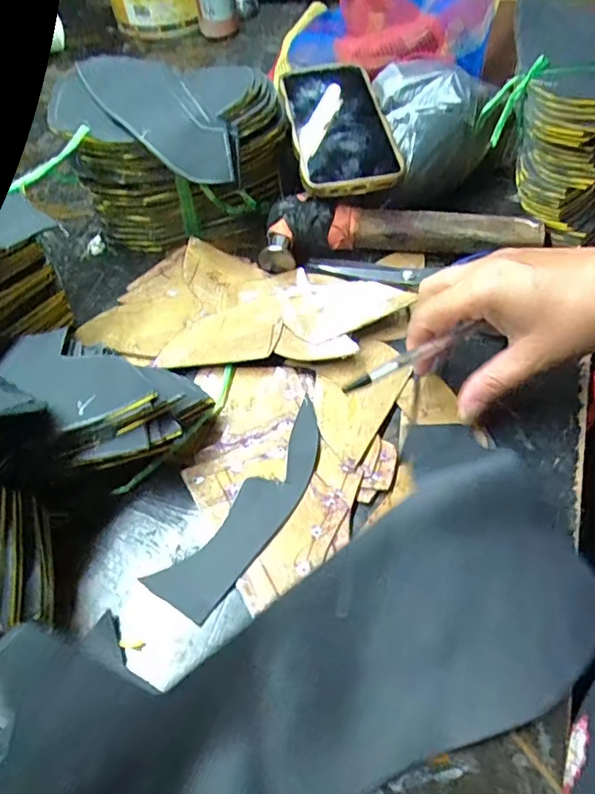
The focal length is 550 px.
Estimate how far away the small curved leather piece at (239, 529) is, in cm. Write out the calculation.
Edge pixels: (316, 417), (155, 595)
Physical size parallel to the image plane: about 14.9 cm
Size in pixels = sqrt((316 - 155)^2 + (595 - 417)^2) = 240 px
Depth = focal length * physical size / size in pixels = 550 * 14.9 / 240 = 34.1 cm
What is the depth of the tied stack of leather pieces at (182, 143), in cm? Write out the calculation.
Edge pixels: (47, 123), (287, 123)
Physical size parallel to the image plane: about 20.6 cm
Size in pixels = 287 - 47 = 240 px
Depth = focal length * physical size / size in pixels = 550 * 20.6 / 240 = 47.2 cm
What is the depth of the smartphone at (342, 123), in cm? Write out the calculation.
Edge pixels: (328, 65), (359, 195)
Physical size parallel to the image plane: about 11.6 cm
Size in pixels = sqrt((359 - 328)^2 + (195 - 65)^2) = 134 px
Depth = focal length * physical size / size in pixels = 550 * 11.6 / 134 = 47.6 cm
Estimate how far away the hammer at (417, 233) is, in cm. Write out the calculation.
Edge pixels: (259, 256), (544, 227)
Physical size parallel to the image plane: about 23.1 cm
Size in pixels = sqrt((544 - 259)^2 + (256 - 227)^2) = 286 px
Depth = focal length * physical size / size in pixels = 550 * 23.1 / 286 = 44.4 cm
